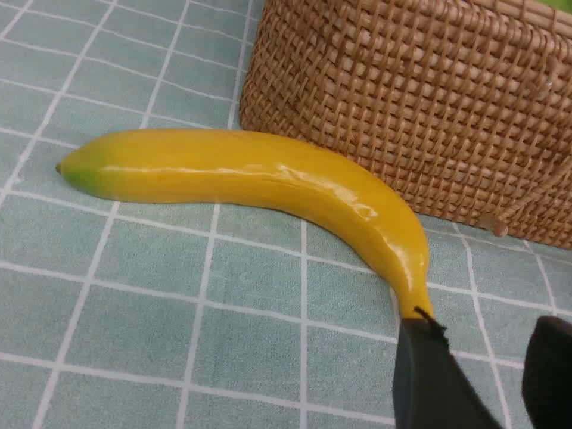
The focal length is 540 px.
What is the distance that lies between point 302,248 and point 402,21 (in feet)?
0.391

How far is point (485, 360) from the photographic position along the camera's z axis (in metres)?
0.268

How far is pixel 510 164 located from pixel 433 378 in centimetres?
22.4

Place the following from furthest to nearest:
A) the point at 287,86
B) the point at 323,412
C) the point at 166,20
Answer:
the point at 166,20 → the point at 287,86 → the point at 323,412

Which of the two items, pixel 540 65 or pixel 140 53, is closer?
pixel 540 65

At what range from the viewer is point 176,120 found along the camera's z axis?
32.6cm

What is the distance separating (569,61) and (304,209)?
140 millimetres

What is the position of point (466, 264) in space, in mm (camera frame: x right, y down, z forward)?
(105, 29, 317)

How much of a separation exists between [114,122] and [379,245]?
0.544 feet

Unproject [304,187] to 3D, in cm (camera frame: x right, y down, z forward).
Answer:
(0.9, -1.4, 26.9)

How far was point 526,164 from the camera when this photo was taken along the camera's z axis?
287 millimetres

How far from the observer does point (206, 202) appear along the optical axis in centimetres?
28.0

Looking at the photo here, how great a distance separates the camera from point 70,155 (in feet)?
0.845

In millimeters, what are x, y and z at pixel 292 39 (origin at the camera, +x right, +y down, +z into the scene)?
(3, -91, 280)

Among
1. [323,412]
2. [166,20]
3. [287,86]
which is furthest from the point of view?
[166,20]

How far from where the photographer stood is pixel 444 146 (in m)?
0.286

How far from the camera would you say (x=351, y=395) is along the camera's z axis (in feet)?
0.748

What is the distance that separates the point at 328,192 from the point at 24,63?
20.1 centimetres

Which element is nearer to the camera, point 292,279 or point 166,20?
point 292,279

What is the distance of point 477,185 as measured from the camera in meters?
0.299

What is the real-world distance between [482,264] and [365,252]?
0.091m

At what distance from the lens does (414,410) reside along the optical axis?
0.280ft

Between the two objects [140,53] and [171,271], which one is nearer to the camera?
[171,271]
